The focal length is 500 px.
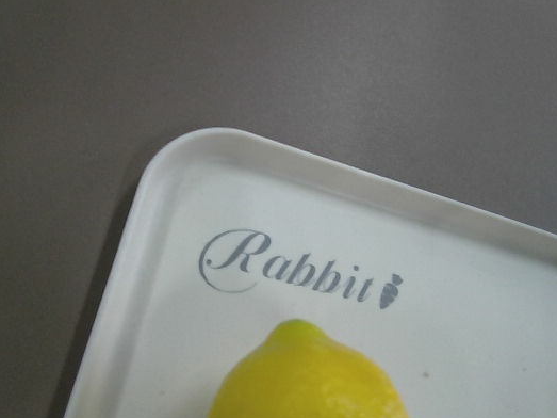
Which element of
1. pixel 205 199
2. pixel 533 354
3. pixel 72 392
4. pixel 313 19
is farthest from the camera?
pixel 313 19

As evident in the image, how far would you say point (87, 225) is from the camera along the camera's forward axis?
18.2 cm

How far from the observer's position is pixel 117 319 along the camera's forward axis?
0.559 feet

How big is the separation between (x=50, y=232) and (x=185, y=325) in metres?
0.06

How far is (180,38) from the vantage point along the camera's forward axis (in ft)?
0.72

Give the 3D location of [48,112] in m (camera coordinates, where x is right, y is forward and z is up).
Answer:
(-0.089, 0.191, 0.037)

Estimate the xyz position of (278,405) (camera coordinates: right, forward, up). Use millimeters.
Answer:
(0, 117, -47)

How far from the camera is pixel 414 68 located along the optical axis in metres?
0.26

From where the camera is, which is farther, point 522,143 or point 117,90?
point 522,143

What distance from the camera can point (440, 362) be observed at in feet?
0.69

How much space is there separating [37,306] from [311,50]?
0.541ft

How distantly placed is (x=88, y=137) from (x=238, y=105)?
0.06 m

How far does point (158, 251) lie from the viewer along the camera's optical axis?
0.608ft

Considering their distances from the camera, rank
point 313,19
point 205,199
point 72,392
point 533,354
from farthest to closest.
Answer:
point 313,19 > point 533,354 > point 205,199 > point 72,392

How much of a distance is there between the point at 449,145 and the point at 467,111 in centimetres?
2.5

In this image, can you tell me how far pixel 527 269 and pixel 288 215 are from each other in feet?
0.41

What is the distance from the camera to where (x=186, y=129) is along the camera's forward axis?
0.21m

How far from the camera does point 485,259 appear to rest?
0.23m

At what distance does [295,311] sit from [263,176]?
5.8 centimetres

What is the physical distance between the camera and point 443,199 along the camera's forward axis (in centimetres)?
22.4

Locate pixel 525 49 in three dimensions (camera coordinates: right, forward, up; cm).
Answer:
(14.3, 29.2, 9.2)

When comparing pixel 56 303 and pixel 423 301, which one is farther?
pixel 423 301

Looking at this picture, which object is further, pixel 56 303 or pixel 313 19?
pixel 313 19
